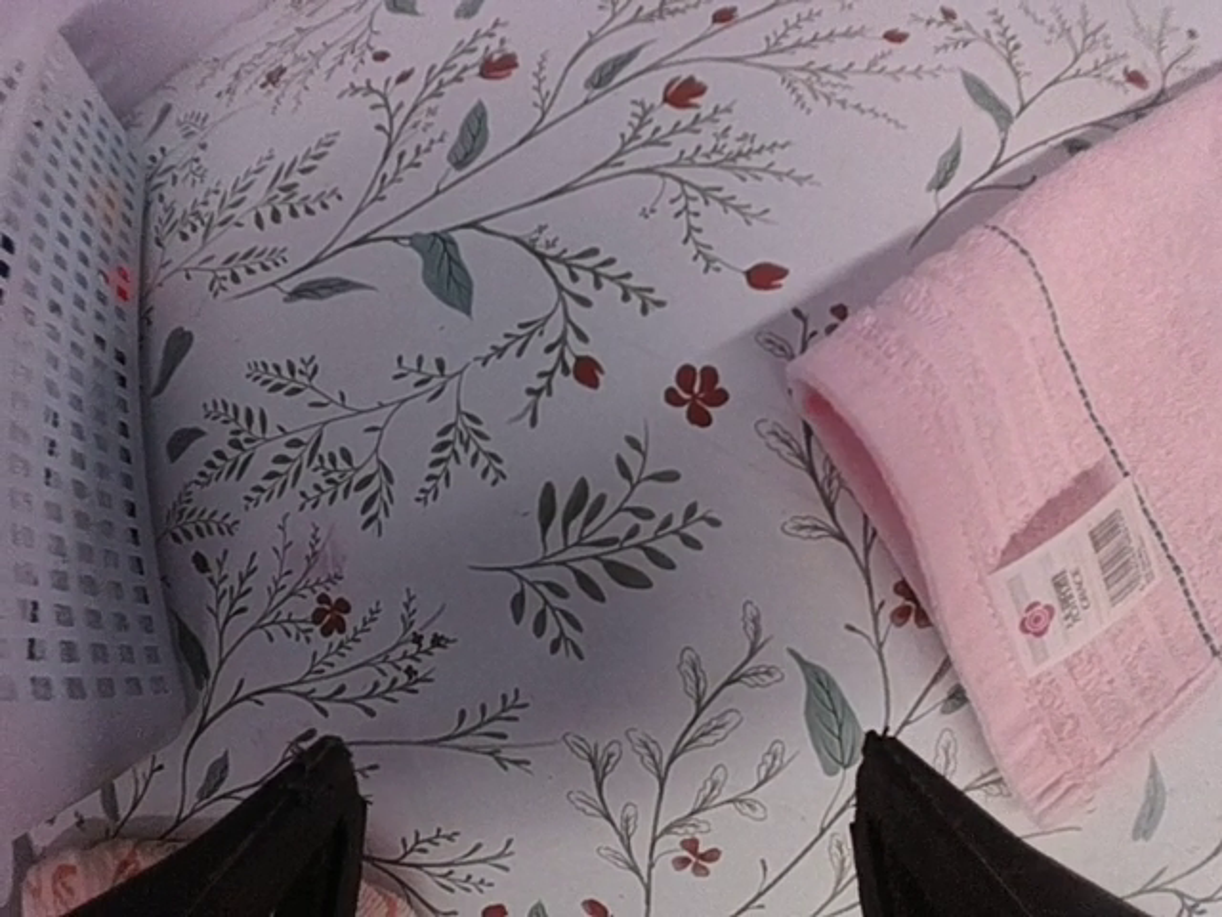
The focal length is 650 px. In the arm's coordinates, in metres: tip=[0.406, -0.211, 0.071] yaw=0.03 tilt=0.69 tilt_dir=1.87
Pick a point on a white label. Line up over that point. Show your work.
White label: pixel (1062, 593)
Spot straight below the gripper: (665, 707)
Gap right in the image ≈ 0.100 m
Gap up in the image ≈ 0.025 m
Image right, in the arm's axes = (cos(yaw), sin(yaw)) = (cos(0.03), sin(0.03)) = (1.000, 0.030)
Image up, in the arm's axes = (-sin(yaw), cos(yaw)) = (-0.030, 1.000)
Move = gap right × image right + gap up × image up = 0.100 × (1.000, 0.030) + 0.025 × (-0.030, 1.000) = (0.099, 0.028) m
Target = tip + move = (0.406, -0.211) + (0.099, 0.028) = (0.505, -0.183) m
Distance to move = √(0.099² + 0.028²) = 0.103 m
Lined up to begin with (within 0.02 m)? 0.103 ≥ 0.02, so no
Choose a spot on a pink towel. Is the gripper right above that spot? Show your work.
Pink towel: pixel (1024, 396)
Spot straight below the gripper: (665, 707)
Gap right in the image ≈ 0.093 m
Gap up in the image ≈ 0.072 m
Image right, in the arm's axes = (cos(yaw), sin(yaw)) = (cos(0.03), sin(0.03)) = (1.000, 0.030)
Image up, in the arm's axes = (-sin(yaw), cos(yaw)) = (-0.030, 1.000)
Move = gap right × image right + gap up × image up = 0.093 × (1.000, 0.030) + 0.072 × (-0.030, 1.000) = (0.091, 0.075) m
Target = tip + move = (0.406, -0.211) + (0.091, 0.075) = (0.497, -0.136) m
Distance to move = √(0.091² + 0.075²) = 0.118 m
Lined up (within 0.02 m)? 0.118 ≥ 0.02, so no
